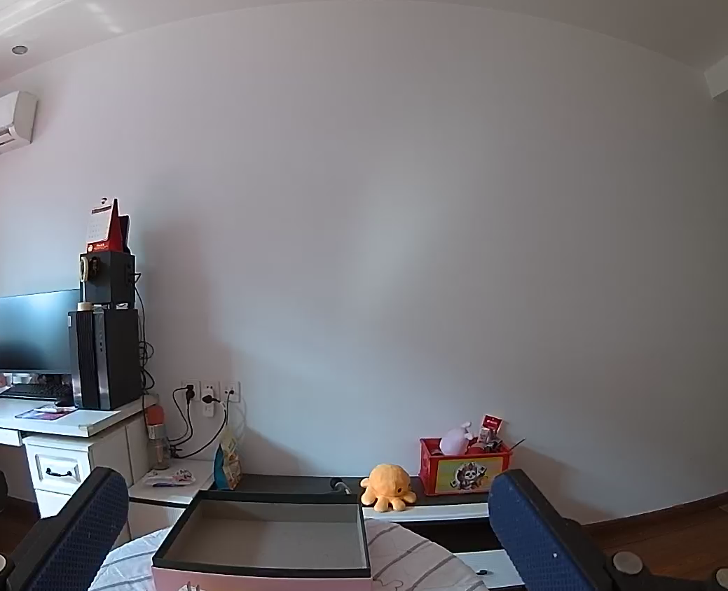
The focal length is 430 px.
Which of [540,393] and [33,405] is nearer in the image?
[33,405]

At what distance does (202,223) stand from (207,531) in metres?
1.367

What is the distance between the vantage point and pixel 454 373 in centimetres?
170.0

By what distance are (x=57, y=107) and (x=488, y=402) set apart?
8.425 ft

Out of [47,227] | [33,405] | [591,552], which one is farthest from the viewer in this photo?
[47,227]

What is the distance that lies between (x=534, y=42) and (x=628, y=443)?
201.0 cm

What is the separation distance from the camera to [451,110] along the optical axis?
5.836 feet

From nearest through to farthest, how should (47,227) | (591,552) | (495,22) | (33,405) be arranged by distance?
(591,552) < (33,405) < (47,227) < (495,22)

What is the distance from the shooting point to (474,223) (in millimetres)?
1747

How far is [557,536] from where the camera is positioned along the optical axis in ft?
0.262

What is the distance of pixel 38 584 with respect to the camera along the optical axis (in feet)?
0.171

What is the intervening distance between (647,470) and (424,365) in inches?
53.15

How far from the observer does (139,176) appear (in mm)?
1704

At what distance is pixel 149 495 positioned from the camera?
125.7 centimetres

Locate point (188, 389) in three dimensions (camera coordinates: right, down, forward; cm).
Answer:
(-71.5, 37.9, 164.0)

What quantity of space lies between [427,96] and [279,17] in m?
0.817

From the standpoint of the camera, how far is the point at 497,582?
126.4 cm

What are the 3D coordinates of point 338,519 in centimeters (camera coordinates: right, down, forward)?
(-3.5, 37.8, 66.1)

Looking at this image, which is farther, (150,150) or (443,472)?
(150,150)

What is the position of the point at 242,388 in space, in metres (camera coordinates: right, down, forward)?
(-0.484, 0.369, 1.657)

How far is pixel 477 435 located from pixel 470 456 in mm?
164

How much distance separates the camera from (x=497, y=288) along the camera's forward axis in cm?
173.3

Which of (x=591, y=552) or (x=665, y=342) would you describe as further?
(x=665, y=342)
